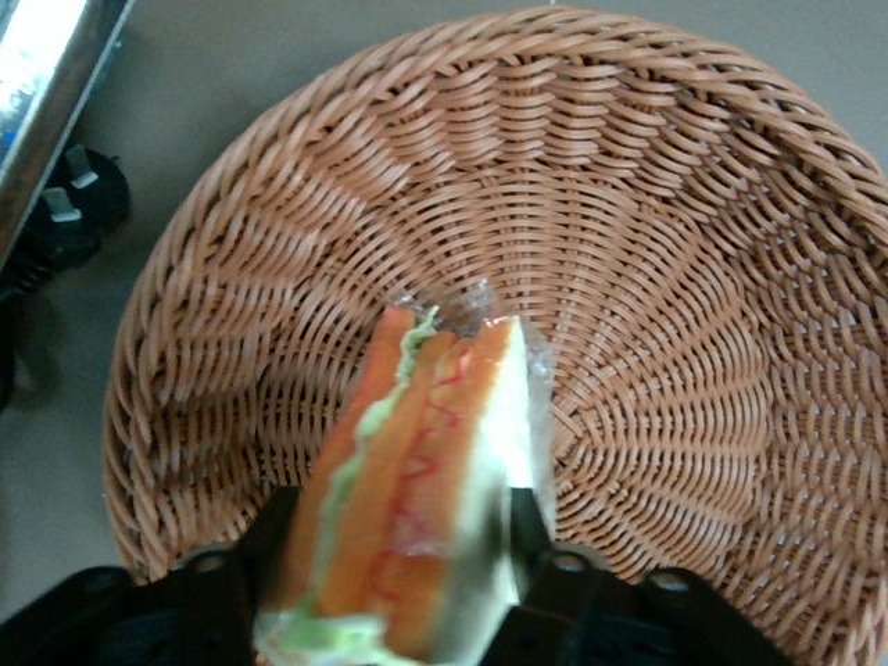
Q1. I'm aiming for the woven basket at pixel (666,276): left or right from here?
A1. The answer is right.

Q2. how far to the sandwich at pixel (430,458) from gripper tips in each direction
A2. 0.008 m right, 0.026 m up and 0.022 m back in the gripper frame.

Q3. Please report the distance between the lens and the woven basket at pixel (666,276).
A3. 0.215 m or so.

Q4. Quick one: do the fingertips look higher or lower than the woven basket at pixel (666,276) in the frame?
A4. The fingertips are lower in the frame.

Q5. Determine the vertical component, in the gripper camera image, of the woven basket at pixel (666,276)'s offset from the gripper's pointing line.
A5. That's 0.068 m up, gripper frame.

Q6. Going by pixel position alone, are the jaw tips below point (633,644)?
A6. No.

